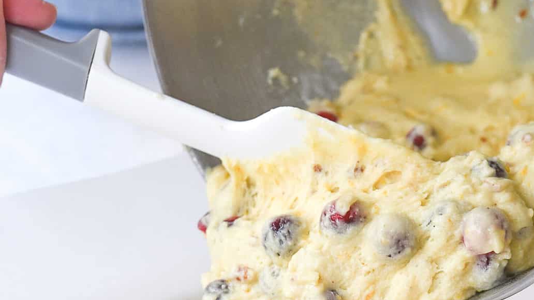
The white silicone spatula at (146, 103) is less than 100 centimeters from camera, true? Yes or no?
yes
